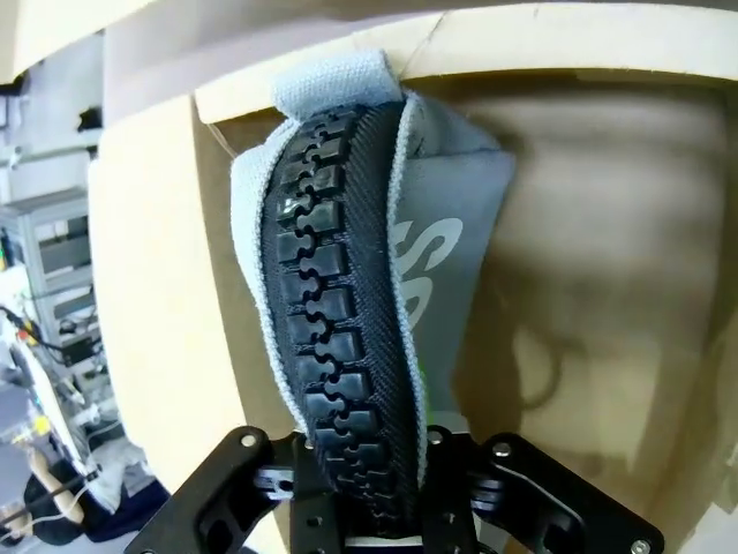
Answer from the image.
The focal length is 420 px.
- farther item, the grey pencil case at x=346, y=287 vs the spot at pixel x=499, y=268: The spot at pixel x=499, y=268
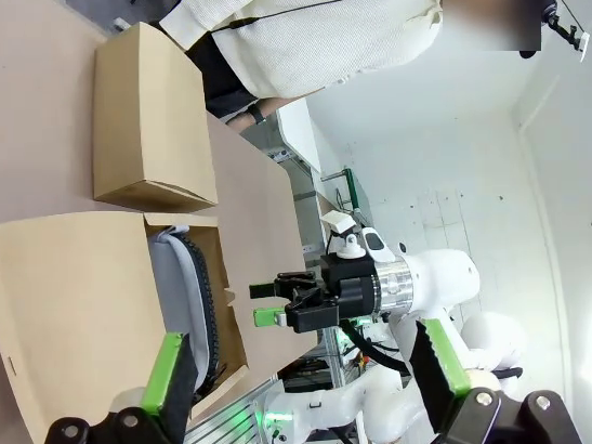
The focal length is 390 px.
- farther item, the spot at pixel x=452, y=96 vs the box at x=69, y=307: The spot at pixel x=452, y=96
